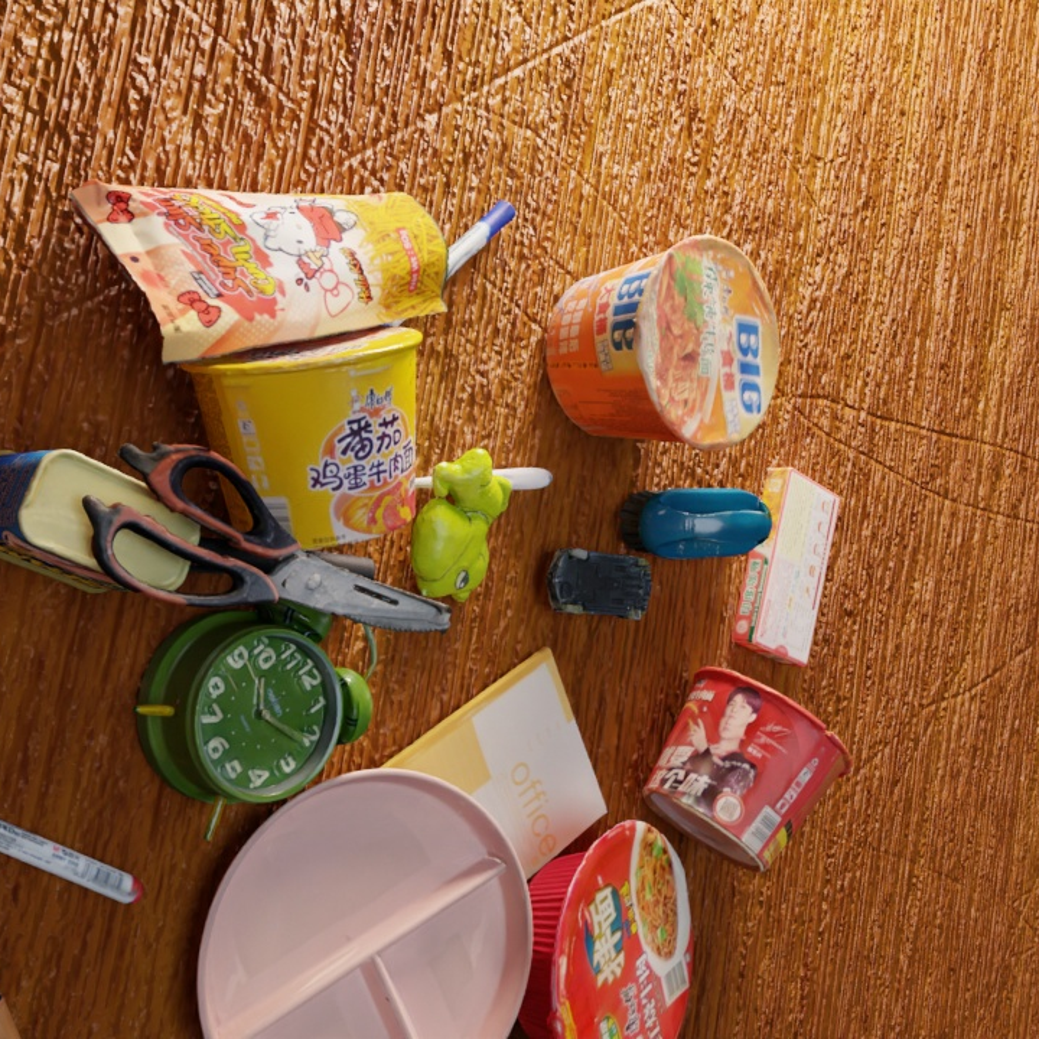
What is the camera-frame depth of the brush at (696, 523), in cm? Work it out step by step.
Opposite edges: (620, 523), (771, 523)
Real size across the line of sight ≈ 11.8 cm
Size in pixels = 771 − 620 = 151 px
Focal length ≈ 1320 px
Distance = focal length × real size / size in pixels = 1320 × 11.8 / 151 = 103.2 cm
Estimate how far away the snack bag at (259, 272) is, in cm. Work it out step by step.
Opposite edges: (95, 232), (448, 244)
Real size across the line of sight ≈ 20.6 cm
Size in pixels = √((448 − 95)² + (244 − 232)²) = 353 px
Distance = focal length × real size / size in pixels = 1320 × 20.6 / 353 = 77.0 cm
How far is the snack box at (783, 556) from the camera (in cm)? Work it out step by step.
Opposite edges: (805, 475), (767, 656)
Real size across the line of sight ≈ 15.8 cm
Size in pixels = √((805 − 767)² + (656 − 475)²) = 185 px
Distance = focal length × real size / size in pixels = 1320 × 15.8 / 185 = 112.7 cm
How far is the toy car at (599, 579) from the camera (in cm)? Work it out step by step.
Opposite edges: (546, 578), (651, 589)
Real size across the line of sight ≈ 7.9 cm
Size in pixels = √((651 − 546)² + (589 − 578)²) = 106 px
Distance = focal length × real size / size in pixels = 1320 × 7.9 / 106 = 98.4 cm
